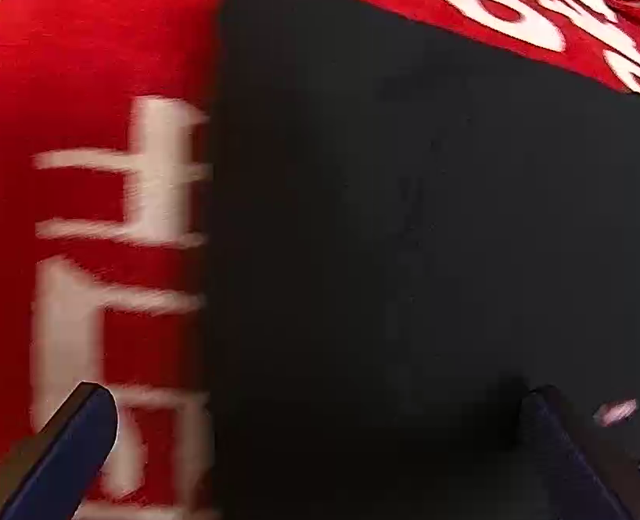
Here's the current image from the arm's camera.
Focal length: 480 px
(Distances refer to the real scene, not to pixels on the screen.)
The distance of point (167, 337) from point (190, 344) is about 0.8 centimetres.
Out of point (378, 2) and point (562, 428), the one further from the camera is point (378, 2).
The segment joining point (35, 263) and point (183, 236) has a length of 5.0 centimetres.
Seen from the camera, point (190, 344) lies at a depth of 14.4 centimetres.
The depth at point (127, 237) is 14.7 centimetres.
From the lens, point (35, 263) is about 13.5 centimetres away.
The distance from point (127, 237) to point (378, 2) is 18.7 centimetres.
In this image, the depth of point (183, 236) is roughly 15.3 centimetres.
